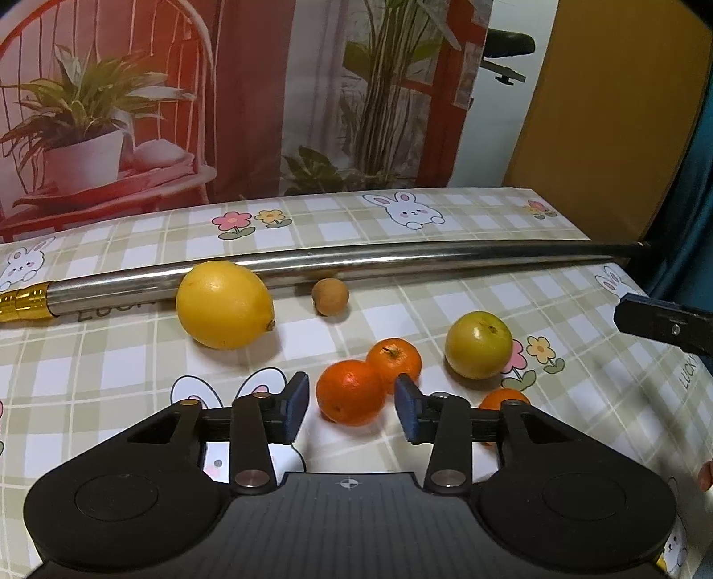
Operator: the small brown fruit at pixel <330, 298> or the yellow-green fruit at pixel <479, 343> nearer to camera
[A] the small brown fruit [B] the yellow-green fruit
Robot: B
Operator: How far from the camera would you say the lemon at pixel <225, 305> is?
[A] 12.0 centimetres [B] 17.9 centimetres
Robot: B
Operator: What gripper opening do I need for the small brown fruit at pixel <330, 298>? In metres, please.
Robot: 0.026 metres
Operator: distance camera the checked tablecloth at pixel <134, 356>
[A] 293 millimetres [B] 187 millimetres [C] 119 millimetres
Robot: B
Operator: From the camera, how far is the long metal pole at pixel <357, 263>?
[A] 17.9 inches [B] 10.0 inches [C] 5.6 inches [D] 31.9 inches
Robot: B
